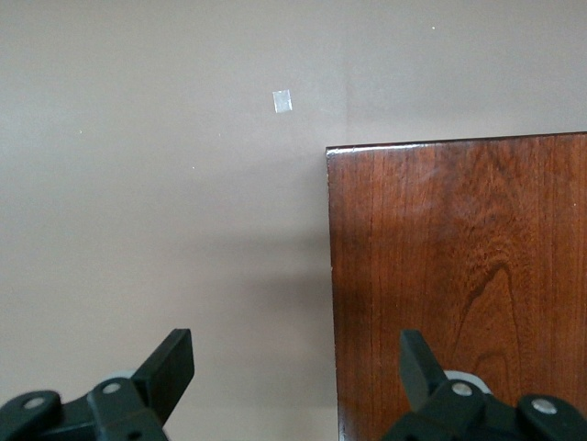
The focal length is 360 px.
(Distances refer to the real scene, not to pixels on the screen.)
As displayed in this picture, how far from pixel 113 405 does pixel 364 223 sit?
0.258 m

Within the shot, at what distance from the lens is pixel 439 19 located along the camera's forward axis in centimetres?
47.7

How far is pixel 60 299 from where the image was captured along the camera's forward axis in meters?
0.586

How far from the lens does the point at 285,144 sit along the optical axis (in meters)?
0.517

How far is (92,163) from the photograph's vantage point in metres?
0.541

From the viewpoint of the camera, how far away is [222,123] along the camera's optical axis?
51.7 cm

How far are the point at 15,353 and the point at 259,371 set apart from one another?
42.7cm

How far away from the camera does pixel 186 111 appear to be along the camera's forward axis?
1.699 ft

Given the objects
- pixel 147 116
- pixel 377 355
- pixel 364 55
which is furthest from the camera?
pixel 147 116

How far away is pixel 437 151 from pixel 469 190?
0.045 meters

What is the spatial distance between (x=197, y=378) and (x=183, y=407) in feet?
0.206

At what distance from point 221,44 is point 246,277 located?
1.123 feet

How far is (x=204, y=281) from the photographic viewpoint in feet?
1.842

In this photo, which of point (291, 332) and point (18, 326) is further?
point (18, 326)

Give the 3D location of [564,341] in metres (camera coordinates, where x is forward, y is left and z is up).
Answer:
(0.334, -0.254, -0.111)

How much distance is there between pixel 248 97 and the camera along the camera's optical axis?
1.669ft

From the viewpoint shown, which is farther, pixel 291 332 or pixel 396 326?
pixel 291 332

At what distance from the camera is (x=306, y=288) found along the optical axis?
55.0 cm

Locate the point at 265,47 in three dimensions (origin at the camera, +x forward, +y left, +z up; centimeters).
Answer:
(49.6, 4.3, 24.8)

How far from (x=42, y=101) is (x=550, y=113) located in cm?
73.7

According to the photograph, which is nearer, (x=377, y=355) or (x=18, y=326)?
(x=377, y=355)

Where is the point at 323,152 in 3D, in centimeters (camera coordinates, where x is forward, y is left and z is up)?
(51.6, -3.9, 10.3)

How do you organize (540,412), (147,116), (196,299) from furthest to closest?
1. (196,299)
2. (147,116)
3. (540,412)
